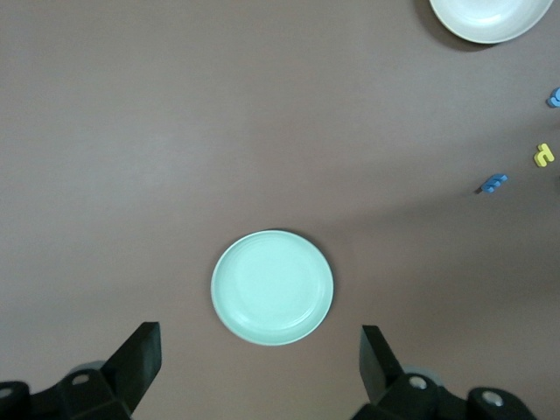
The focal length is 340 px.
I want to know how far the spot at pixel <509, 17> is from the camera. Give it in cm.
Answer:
51.9
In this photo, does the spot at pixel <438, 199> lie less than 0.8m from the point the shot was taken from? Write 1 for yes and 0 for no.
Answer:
1
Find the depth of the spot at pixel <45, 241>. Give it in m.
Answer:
0.563
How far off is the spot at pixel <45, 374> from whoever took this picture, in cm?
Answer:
59.9
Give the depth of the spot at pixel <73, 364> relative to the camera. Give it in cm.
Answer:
59.7
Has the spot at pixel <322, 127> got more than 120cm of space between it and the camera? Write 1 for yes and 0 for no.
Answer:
0
